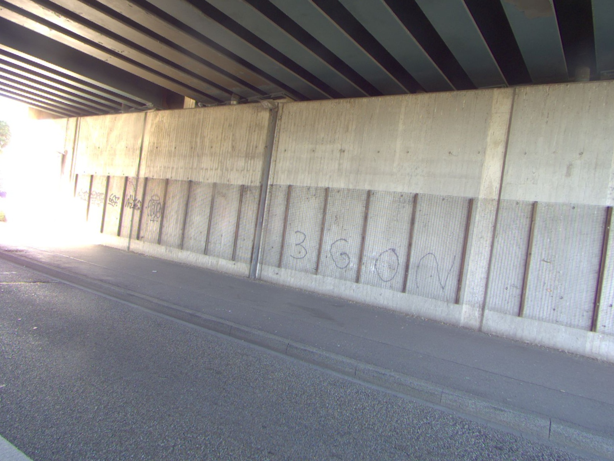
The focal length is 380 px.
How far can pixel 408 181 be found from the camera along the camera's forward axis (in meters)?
8.02

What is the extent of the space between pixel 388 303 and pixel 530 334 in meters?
2.62

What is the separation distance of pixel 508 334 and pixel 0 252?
11771 millimetres

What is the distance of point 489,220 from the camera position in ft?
23.7

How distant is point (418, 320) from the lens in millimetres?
7443

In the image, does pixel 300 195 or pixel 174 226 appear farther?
pixel 174 226

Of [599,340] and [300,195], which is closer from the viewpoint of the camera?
[599,340]

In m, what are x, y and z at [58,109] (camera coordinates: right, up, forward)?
(-10.68, 4.97, 16.30)

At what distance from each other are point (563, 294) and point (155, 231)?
35.5 ft

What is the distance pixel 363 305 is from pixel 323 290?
42.5 inches

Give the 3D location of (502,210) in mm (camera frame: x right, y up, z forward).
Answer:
(3631, 353, 7086)

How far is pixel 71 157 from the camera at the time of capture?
14989mm

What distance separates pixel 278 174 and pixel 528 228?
18.7 ft

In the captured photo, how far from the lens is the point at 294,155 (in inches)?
376

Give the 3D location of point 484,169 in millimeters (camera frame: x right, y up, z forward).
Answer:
(3398, 1128, 7316)

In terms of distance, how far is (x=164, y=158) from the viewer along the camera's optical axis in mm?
12130

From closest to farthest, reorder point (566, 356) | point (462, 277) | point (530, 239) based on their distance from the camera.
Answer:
point (566, 356)
point (530, 239)
point (462, 277)

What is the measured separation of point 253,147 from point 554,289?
747 cm

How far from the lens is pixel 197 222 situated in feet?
36.4

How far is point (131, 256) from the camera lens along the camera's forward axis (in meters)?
11.8

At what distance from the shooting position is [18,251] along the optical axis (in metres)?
9.91

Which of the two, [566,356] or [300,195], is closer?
[566,356]

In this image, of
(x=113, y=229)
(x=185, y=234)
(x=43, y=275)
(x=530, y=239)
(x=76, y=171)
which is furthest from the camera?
(x=76, y=171)
